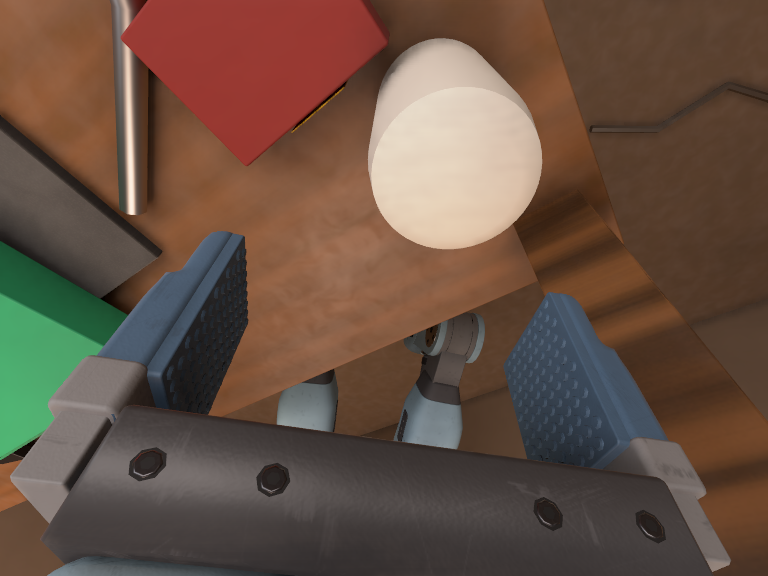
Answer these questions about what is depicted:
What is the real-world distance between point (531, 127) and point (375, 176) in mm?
75

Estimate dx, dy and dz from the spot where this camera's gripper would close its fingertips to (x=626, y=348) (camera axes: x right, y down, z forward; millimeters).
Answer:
(132, 27, 84)

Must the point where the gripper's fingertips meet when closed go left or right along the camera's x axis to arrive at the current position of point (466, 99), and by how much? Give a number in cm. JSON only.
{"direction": "right", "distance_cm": 3.4}

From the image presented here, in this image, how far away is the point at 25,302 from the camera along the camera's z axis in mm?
351

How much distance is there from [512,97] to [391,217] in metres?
0.079

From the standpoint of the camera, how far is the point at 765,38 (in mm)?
942

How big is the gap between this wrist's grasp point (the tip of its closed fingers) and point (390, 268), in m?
0.262

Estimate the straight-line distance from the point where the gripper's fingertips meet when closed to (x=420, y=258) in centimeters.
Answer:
25.7

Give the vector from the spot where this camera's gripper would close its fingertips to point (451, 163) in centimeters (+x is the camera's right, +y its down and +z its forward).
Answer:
(2.9, -6.4, 4.8)

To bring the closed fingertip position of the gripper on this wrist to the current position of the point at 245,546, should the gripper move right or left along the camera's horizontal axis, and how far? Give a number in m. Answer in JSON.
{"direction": "left", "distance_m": 0.020}

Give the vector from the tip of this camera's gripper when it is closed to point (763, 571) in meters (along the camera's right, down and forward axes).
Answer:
(0.130, 0.092, 0.004)

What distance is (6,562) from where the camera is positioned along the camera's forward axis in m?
1.589

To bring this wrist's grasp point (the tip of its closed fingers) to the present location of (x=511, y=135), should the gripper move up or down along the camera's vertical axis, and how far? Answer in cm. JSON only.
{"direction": "up", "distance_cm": 7.5}

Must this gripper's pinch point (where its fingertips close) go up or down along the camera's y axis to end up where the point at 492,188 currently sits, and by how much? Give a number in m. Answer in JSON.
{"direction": "up", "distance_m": 0.055}

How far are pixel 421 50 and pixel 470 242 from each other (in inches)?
5.09

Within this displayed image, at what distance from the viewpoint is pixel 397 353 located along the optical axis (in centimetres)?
170.7

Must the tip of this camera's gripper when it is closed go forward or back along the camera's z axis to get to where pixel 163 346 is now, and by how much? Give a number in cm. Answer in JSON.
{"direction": "back", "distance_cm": 5.2}

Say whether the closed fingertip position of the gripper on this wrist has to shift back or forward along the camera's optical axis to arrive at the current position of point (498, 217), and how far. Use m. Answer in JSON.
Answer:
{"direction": "forward", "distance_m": 0.065}

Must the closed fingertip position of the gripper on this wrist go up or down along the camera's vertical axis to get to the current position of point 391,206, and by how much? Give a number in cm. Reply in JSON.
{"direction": "up", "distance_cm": 4.8}

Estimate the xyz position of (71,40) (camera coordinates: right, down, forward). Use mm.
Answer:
(-221, -175, 275)
